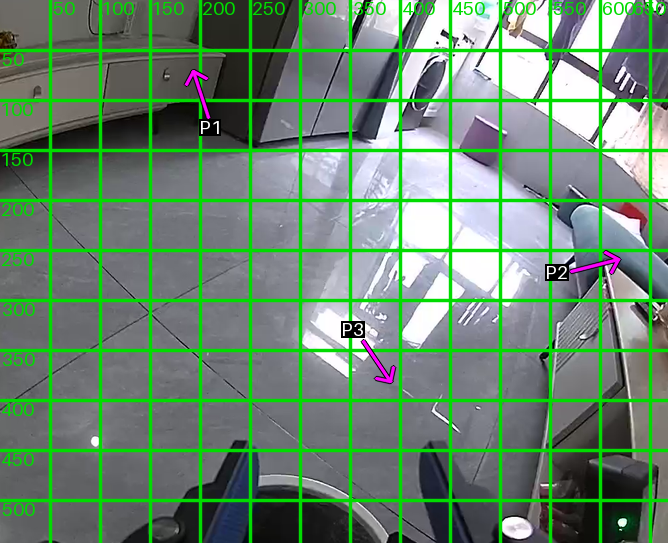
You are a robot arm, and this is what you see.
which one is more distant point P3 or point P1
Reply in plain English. Out of point P3 and point P1, the one further from the camera is point P1.
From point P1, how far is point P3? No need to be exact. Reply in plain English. The 3D distance between point P1 and point P3 comes to 151 cm.
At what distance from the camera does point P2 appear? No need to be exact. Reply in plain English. In camera coordinates, point P2 has a depth of 139 cm.
